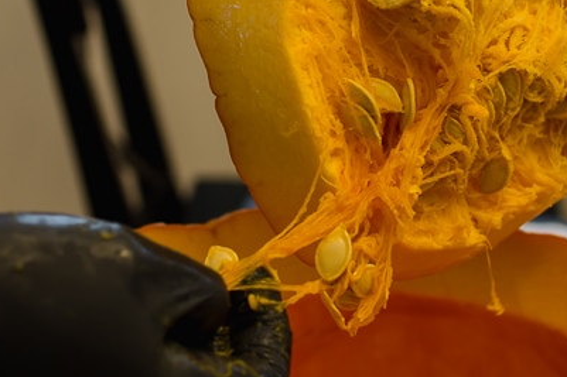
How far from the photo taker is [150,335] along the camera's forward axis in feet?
1.55

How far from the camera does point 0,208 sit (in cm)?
236

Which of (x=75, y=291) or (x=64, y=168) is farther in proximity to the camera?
(x=64, y=168)

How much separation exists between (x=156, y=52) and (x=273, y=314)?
1.77 metres

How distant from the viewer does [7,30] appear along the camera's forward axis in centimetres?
222

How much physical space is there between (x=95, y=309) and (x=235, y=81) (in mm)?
143

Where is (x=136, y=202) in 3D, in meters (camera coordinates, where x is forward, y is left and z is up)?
(2.27, 0.32, -0.03)

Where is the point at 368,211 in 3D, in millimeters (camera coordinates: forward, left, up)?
(562, -45, -12)

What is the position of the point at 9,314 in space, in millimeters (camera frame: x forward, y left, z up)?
(453, 117, -53)

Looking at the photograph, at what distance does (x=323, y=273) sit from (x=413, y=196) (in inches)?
2.9

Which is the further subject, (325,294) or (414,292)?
(414,292)

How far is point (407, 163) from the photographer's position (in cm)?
57

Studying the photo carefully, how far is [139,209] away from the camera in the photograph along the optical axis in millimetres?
2124

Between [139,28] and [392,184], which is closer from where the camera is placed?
[392,184]

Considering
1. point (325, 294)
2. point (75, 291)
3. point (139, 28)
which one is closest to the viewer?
point (75, 291)

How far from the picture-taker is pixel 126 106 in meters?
1.99

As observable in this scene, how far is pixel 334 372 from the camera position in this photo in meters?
0.76

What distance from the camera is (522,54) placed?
59 centimetres

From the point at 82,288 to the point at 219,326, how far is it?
89 mm

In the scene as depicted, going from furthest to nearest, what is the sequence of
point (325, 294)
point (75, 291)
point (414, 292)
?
point (414, 292)
point (325, 294)
point (75, 291)

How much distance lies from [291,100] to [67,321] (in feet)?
0.51

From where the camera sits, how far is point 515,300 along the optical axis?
0.70 m

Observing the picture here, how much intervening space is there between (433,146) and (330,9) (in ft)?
0.32
